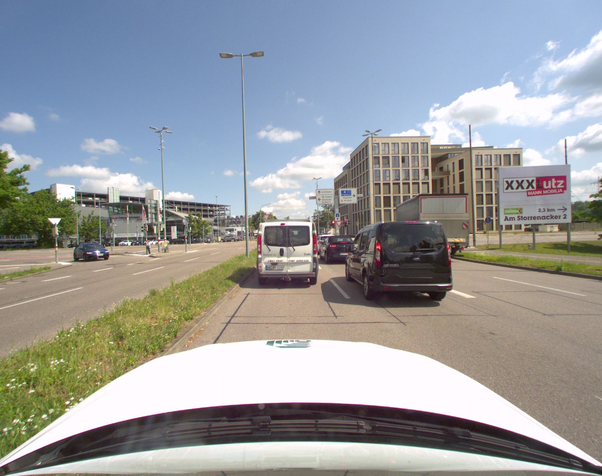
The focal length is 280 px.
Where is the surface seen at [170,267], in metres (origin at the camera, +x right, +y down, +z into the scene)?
(-7.08, 1.56, 14.38)

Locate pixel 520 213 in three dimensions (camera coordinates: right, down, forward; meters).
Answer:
(16.00, -1.80, 21.24)

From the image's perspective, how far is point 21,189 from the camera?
78.6ft

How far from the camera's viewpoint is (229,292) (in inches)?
270

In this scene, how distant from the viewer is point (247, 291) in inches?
299

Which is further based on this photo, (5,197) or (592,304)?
(5,197)

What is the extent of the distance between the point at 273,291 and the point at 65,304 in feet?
16.6

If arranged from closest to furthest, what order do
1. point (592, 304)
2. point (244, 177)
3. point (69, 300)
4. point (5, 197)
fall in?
point (592, 304) < point (69, 300) < point (244, 177) < point (5, 197)

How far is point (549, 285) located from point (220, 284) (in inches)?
367

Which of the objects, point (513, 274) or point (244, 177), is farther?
point (244, 177)

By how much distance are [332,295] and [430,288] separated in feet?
7.44

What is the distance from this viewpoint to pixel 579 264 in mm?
11320

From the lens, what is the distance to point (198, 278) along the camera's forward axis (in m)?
9.00

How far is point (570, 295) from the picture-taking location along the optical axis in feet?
22.9

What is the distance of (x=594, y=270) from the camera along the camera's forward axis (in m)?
10.1

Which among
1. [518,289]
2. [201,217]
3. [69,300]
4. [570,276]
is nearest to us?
[69,300]

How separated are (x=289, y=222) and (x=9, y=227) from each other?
72218 millimetres

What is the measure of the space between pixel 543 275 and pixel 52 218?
7503 centimetres

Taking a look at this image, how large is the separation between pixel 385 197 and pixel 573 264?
216ft

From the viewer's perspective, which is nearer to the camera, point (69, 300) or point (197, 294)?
point (197, 294)

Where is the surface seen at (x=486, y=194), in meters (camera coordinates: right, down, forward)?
(49.90, -11.57, 77.88)

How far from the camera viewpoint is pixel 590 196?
30136mm

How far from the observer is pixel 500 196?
21318mm
